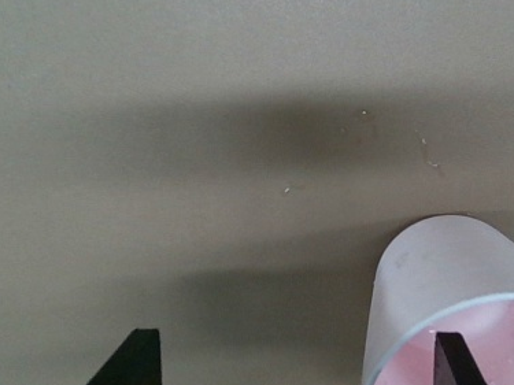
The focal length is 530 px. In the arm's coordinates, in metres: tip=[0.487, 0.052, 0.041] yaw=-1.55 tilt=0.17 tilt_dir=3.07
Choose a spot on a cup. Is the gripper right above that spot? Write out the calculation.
Cup: at (451, 276)
Going straight down, the gripper lands at: (308, 270)
Offset right in the image ≈ 0.045 m
Offset up in the image ≈ 0.028 m
Image right, in the arm's axes = (cos(yaw), sin(yaw)) = (cos(-1.55), sin(-1.55)) = (0.021, -1.000)
Image up, in the arm's axes = (-sin(yaw), cos(yaw)) = (1.000, 0.021)
Move = offset right × image right + offset up × image up = 0.045 × (0.021, -1.000) + 0.028 × (1.000, 0.021) = (0.029, -0.044) m
Goal = tip + move = (0.487, 0.052) + (0.029, -0.044) = (0.516, 0.008) m
Distance to move = √(0.029² + (-0.044)²) = 0.053 m
Lined up (within 0.02 m)? 0.053 ≥ 0.02, so no
